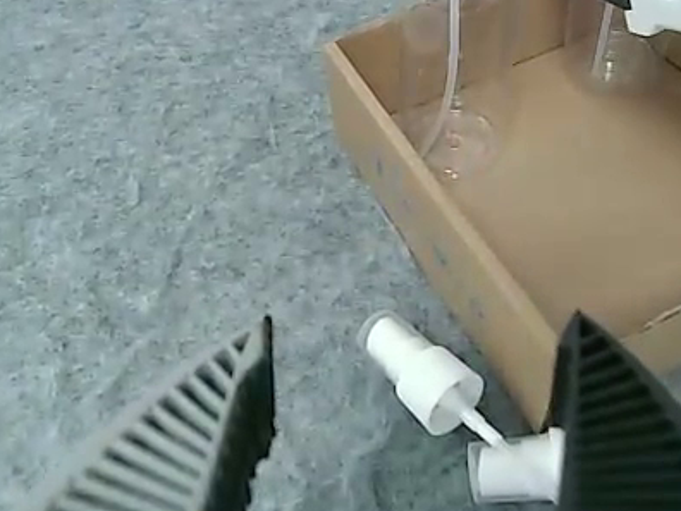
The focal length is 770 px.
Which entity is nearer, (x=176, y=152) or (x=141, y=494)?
(x=141, y=494)

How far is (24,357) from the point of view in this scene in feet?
0.957

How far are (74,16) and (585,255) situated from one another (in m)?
0.298

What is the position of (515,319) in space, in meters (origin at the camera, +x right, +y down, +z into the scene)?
(0.051, 0.019, 0.229)

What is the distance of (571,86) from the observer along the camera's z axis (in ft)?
1.142

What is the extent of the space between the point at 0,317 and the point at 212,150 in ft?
0.369

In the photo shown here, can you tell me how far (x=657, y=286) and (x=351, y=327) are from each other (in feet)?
0.378

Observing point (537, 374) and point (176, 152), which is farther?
point (176, 152)

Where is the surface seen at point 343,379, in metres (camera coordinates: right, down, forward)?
(0.001, 0.043, 0.273)

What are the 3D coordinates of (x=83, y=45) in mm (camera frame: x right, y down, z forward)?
(-135, -110, 405)

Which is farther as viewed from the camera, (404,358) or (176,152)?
(176,152)

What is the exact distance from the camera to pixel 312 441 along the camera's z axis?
261mm

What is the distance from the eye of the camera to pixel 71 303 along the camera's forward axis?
11.90 inches

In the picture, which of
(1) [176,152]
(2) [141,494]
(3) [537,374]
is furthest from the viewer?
(1) [176,152]

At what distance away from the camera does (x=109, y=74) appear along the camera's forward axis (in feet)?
1.282

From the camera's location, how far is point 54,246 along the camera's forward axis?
0.322 metres

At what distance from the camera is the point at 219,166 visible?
34.6cm

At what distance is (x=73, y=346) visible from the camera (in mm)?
291

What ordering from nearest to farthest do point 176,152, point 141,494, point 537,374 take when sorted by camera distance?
1. point 141,494
2. point 537,374
3. point 176,152

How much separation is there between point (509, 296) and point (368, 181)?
106 mm

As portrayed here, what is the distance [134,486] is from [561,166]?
0.872ft

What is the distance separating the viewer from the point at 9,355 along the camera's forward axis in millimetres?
293

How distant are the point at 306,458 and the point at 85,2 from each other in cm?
29.6
